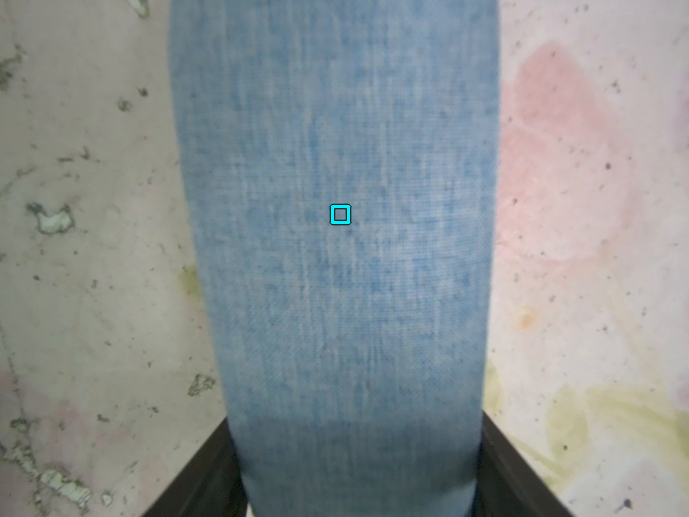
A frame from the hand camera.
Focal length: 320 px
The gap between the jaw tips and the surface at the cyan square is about 6.7 centimetres.
